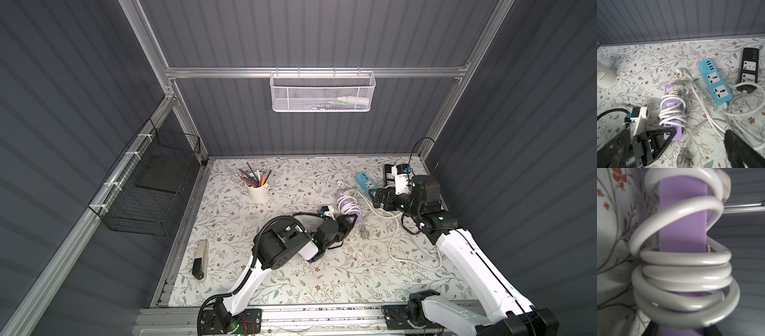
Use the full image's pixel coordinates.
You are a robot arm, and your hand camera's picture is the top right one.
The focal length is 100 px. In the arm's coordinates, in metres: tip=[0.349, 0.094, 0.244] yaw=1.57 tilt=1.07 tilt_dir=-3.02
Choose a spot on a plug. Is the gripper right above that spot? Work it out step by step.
Plug: at (673, 89)
Going straight down, the gripper lands at: (696, 144)
Gap right in the image ≈ -0.051 m
Gap up in the image ≈ 0.134 m
Image right, in the arm's axes = (cos(yaw), sin(yaw)) = (cos(1.57), sin(1.57)) = (0.001, 1.000)
Image up, in the arm's axes = (-sin(yaw), cos(yaw)) = (-1.000, 0.001)
Move = gap right * image right + gap up * image up = -0.051 * (0.001, 1.000) + 0.134 * (-1.000, 0.001) = (-0.134, -0.051) m
Goal = tip + move = (0.349, 0.094) + (-0.134, -0.051) = (0.215, 0.043) m
Length of the move = sqrt((-0.134)^2 + (-0.051)^2) = 0.143 m
Lined up (within 0.02 m)? 0.143 >= 0.02, so no
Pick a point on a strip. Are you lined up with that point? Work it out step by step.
Strip: at (678, 130)
Going straight down, the gripper lands at: (696, 144)
Gap right in the image ≈ -0.041 m
Gap up in the image ≈ 0.029 m
Image right, in the arm's axes = (cos(yaw), sin(yaw)) = (cos(1.57), sin(1.57)) = (0.001, 1.000)
Image up, in the arm's axes = (-sin(yaw), cos(yaw)) = (-1.000, 0.001)
Move = gap right * image right + gap up * image up = -0.041 * (0.001, 1.000) + 0.029 * (-1.000, 0.001) = (-0.029, -0.041) m
Goal = tip + move = (0.349, 0.094) + (-0.029, -0.041) = (0.320, 0.053) m
Length of the move = sqrt((-0.029)^2 + (-0.041)^2) = 0.050 m
Lined up (within 0.02 m)? 0.050 >= 0.02, so no
